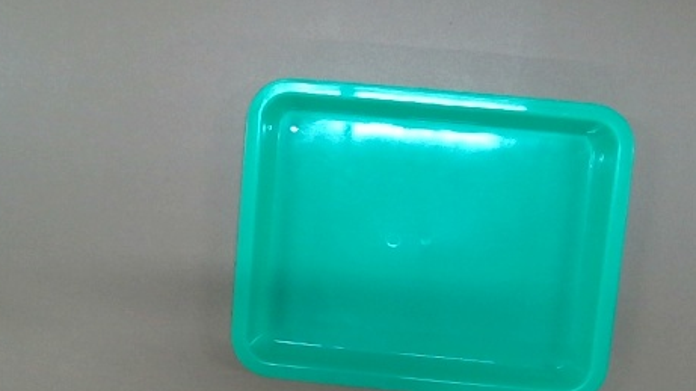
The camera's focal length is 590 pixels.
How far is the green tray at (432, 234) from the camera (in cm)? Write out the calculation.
Actual size: about 32.9 cm
Edges: (240, 225), (621, 258)
Size in the image = sqrt((621 - 240)^2 + (258 - 225)^2) = 382 px
Distance = focal length * actual size / size in the image = 590 * 32.9 / 382 = 50.8 cm
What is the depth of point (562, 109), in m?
0.499
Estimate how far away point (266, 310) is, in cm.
53.9
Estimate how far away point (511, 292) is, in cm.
53.5
